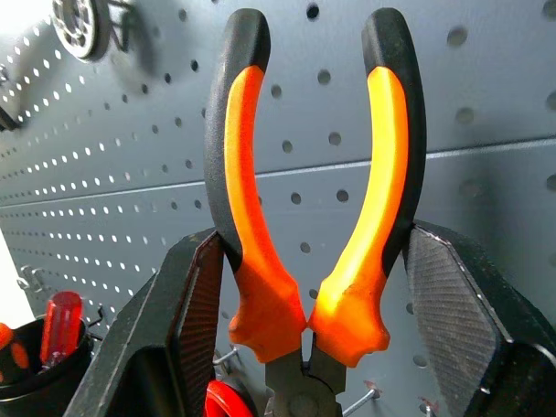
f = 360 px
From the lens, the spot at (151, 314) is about 0.064 meters away.
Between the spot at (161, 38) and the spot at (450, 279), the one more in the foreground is the spot at (450, 279).
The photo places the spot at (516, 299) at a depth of 0.063 meters.
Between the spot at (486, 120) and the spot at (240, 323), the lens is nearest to the spot at (240, 323).
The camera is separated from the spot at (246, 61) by 0.084 meters.
